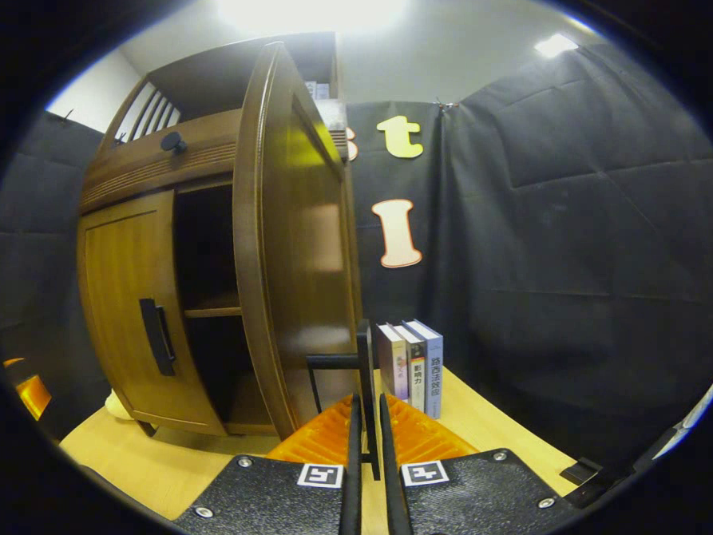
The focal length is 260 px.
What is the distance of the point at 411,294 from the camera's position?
3.807ft

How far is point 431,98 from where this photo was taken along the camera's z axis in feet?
3.81

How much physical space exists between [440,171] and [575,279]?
2.855 feet

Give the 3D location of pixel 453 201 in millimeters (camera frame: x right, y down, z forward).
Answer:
(429, -337, 1051)

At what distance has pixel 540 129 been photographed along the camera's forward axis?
1.818ft

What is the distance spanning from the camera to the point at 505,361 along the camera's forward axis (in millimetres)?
705

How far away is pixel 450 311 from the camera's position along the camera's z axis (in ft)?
3.46

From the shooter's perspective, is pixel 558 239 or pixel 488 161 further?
pixel 488 161

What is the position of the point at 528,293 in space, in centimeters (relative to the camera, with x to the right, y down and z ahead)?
(52.5, 8.3, 65.3)

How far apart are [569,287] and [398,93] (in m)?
1.42

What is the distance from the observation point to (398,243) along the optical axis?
3.763 ft

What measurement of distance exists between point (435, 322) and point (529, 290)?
56.0 centimetres

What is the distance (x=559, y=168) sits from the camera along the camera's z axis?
0.52 metres

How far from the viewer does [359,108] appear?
3.793 ft

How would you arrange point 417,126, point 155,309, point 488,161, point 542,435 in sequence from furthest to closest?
point 417,126, point 488,161, point 542,435, point 155,309

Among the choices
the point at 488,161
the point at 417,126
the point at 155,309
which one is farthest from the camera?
the point at 417,126

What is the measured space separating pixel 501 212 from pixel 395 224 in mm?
495

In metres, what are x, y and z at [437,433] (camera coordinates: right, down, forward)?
(0.033, 0.077, 0.081)

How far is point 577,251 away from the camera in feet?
1.63

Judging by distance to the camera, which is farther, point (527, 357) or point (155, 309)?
point (527, 357)

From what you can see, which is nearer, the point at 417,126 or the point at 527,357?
the point at 527,357

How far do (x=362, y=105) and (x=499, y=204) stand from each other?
0.97 m

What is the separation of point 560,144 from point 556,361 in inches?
28.82
